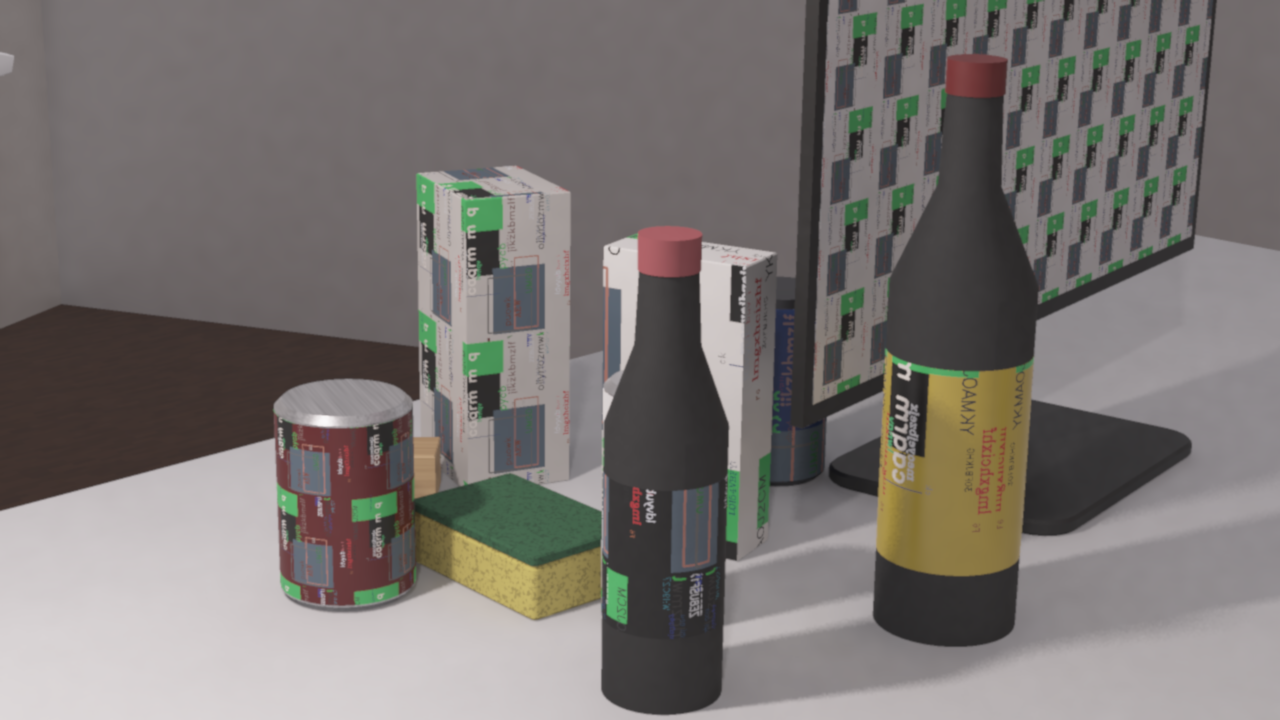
- Along the viewing direction, how far away is the can at x=345, y=494?
Options: 1820 millimeters | 1093 millimeters
- 1093 millimeters
- Please tell me the depth of the point at x=543, y=402 as seen from the camera.
Options: 2647 millimeters | 1294 millimeters | 633 millimeters | 309 millimeters
- 1294 millimeters
- So is the monitor at x=1063, y=185 further from the camera than 3000 millimeters, would you say?
Options: No | Yes
- No
